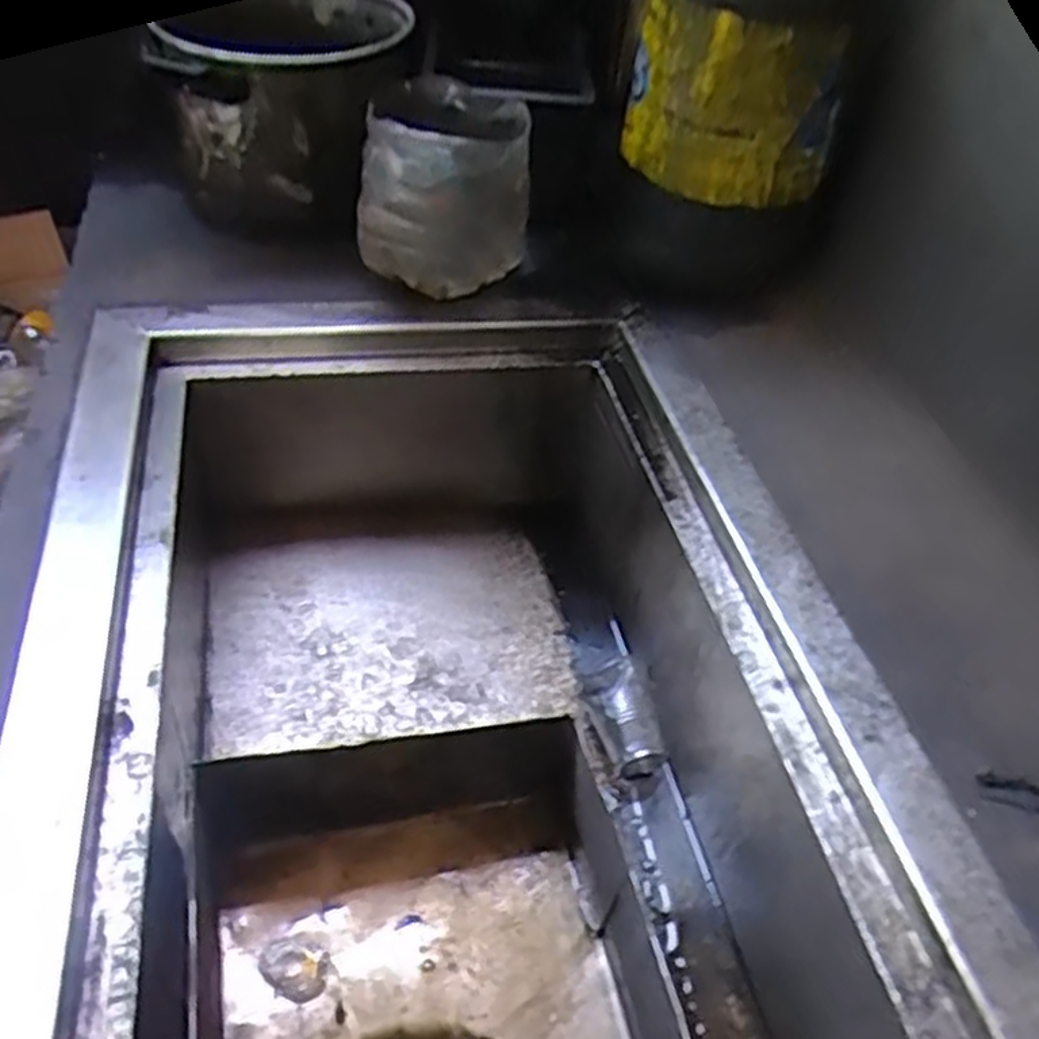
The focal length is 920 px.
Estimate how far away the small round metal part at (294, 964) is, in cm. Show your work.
Opposite edges: (257, 963), (331, 963)
Physical size ≈ 5.1 cm
Size in the image = 331 − 257 = 74 px
Distance from the camera = focal length × physical size ÷ size in the image = 920 × 5.1 ÷ 74 = 63.4 cm
